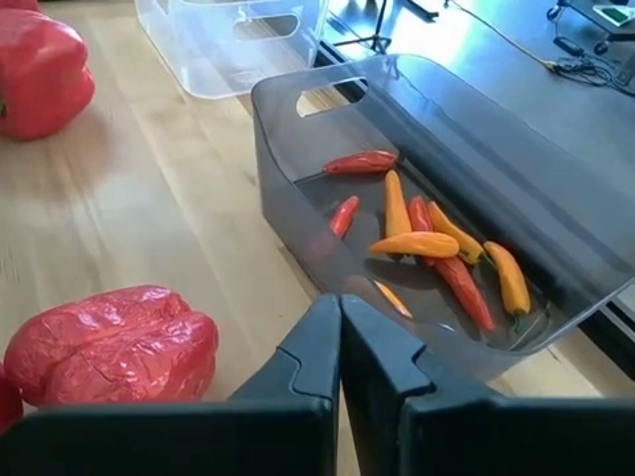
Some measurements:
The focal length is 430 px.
Operator: Depth to pixel (x=554, y=123), please. Measure in inches. A rough figure will do.
Robot: 85 inches
Operator: Depth to the grey basket at (x=561, y=225), please. Measure in inches. A rough figure will do.
Robot: 10 inches
Operator: Depth to pixel (x=132, y=173), please. Measure in inches. A rough figure will do.
Robot: 12 inches
Operator: Depth to the chillies at (x=435, y=250), please. Measure in inches. A rough figure will do.
Robot: 10 inches
Operator: Depth to pixel (x=393, y=195), please. Measure in inches. A rough figure will do.
Robot: 12 inches
